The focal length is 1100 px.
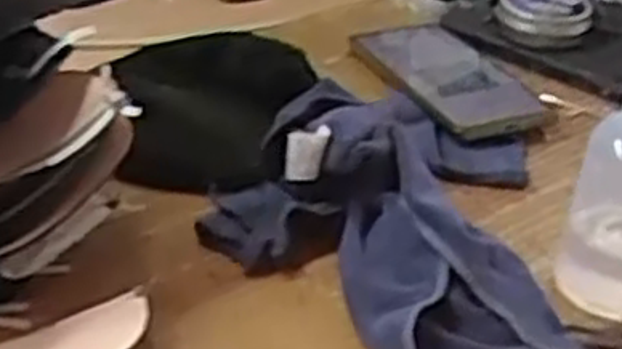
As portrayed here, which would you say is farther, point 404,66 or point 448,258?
point 404,66

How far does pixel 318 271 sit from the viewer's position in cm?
58.5

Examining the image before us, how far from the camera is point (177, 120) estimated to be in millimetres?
645

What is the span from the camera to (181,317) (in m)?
0.541

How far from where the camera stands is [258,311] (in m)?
0.551

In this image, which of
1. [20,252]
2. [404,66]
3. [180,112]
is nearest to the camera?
[20,252]

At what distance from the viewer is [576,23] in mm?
813

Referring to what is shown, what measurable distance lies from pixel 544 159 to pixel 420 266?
19.4 centimetres

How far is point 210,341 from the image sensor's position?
0.525 meters

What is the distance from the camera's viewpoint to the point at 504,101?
0.754 m

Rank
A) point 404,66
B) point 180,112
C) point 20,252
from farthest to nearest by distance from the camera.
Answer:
point 404,66
point 180,112
point 20,252

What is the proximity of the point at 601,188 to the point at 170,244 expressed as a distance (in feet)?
0.743

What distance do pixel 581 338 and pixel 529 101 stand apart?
25.6cm

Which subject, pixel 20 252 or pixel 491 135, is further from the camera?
pixel 491 135

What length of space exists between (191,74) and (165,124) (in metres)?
0.055

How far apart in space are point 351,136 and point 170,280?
124 mm

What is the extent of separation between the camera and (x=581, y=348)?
1.759 feet

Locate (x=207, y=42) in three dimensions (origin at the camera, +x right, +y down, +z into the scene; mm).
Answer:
(-66, -85, 702)

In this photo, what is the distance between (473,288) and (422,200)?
0.053 metres

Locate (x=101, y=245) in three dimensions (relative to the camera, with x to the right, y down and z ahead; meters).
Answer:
(-0.111, 0.038, 0.588)

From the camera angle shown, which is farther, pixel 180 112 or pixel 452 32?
pixel 452 32

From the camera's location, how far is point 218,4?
88.0 cm

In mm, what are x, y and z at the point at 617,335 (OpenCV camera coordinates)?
(151, 79, 544)
